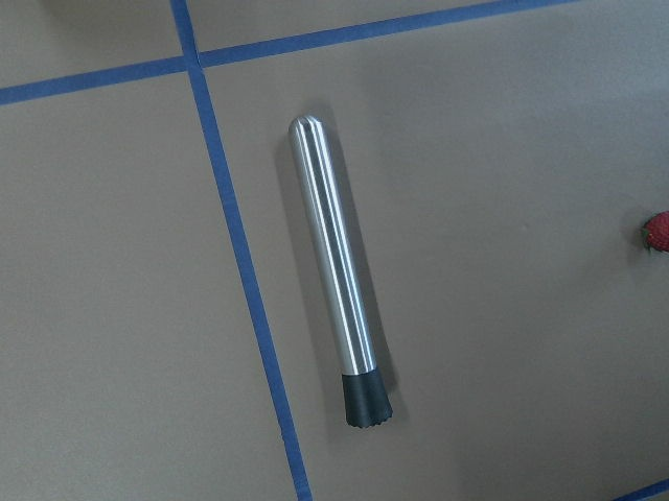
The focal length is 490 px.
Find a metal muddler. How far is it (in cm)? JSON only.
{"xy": [366, 399], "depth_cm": 32.1}
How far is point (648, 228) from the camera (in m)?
0.368
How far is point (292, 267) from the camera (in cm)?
33.2
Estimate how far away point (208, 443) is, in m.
0.328
